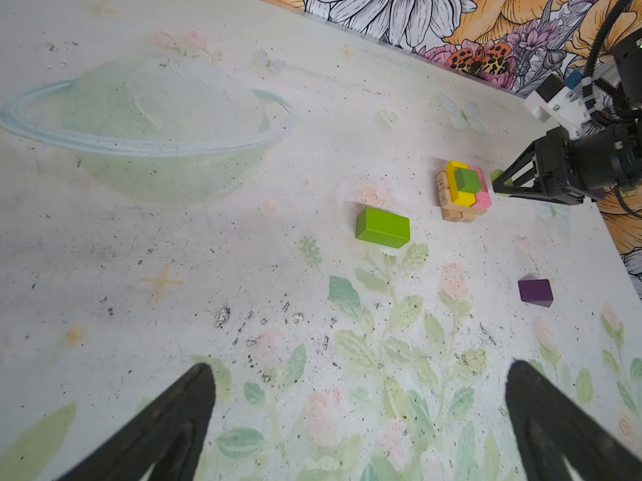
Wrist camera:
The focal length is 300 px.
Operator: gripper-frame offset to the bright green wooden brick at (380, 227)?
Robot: Right: 0.025 metres, down: 0.089 metres and forward: 0.247 metres.
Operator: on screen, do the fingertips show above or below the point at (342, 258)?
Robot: Below.
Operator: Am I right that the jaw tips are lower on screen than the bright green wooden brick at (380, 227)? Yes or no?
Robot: Yes.
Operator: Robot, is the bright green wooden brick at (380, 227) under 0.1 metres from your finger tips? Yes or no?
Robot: No.
